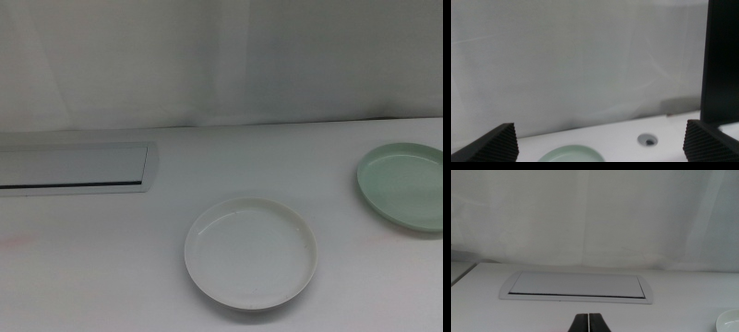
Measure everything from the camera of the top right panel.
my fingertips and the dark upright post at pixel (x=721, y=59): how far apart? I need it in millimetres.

390 mm.

